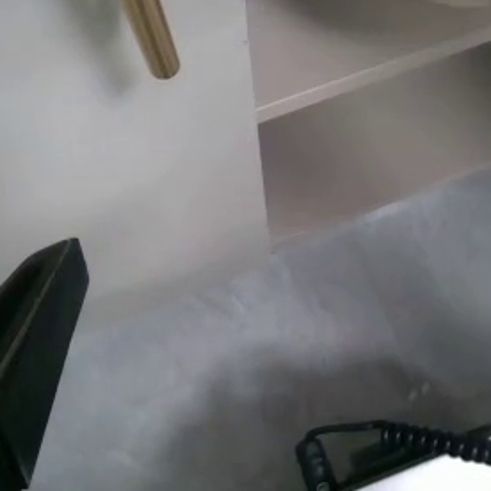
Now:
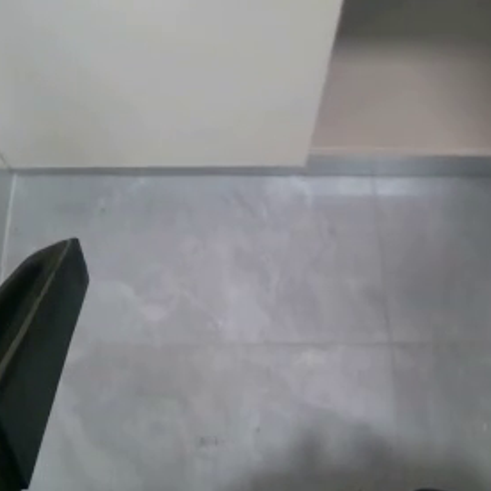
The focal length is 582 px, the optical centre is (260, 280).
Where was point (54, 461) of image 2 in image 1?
out of view
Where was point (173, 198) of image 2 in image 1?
[129, 331]
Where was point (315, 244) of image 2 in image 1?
[307, 326]
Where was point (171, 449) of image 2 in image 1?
out of view
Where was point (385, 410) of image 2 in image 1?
out of view
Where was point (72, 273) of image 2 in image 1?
on the gripper
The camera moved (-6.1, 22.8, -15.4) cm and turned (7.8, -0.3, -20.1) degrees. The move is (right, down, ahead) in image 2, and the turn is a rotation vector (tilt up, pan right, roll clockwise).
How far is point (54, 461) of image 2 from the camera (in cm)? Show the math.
Same point in image 1: out of view, so can't triangulate
Estimated depth ≈ 75.1 cm
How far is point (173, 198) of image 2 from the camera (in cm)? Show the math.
Same point in image 1: (129, 331)
Lens distortion: small
Corrected for the turn = (129, 331) rotated by (-7.8, 0.3, 20.1) degrees = (107, 362)
Parallax in y = 362 - 198 = 164 px
Pixels from centre = 362 - 280 = 82 px
Depth = (focal length · move down - pixels from centre · move ahead) / parallax = (582 · 22.8 - 82 · (-15.4)) / 164 = (13269.6 - (-1262.8)) / 164 = 14532.4 / 164 = 88.6 cm
